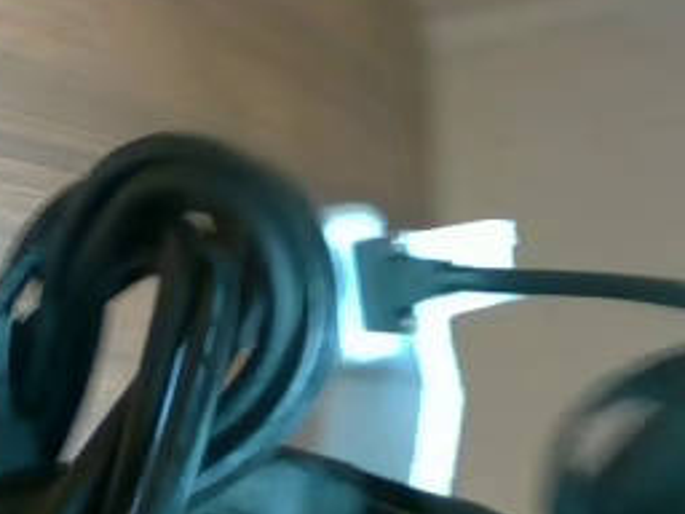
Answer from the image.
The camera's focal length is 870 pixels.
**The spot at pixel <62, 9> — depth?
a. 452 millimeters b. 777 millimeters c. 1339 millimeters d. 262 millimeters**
a.

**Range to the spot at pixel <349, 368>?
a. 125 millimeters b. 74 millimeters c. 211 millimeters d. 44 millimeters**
c.

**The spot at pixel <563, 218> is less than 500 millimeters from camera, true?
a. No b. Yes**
a.

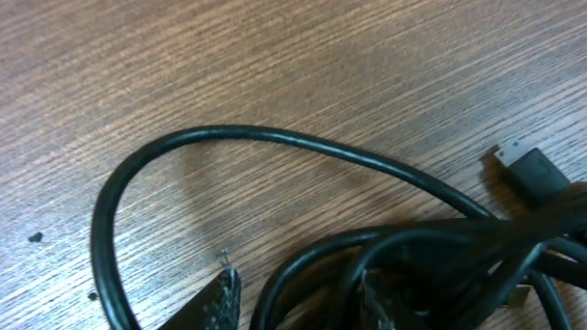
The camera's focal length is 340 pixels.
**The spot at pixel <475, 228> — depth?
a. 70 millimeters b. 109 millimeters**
b.

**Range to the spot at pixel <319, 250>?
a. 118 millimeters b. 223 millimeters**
a.

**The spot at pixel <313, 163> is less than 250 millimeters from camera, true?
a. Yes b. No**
a.

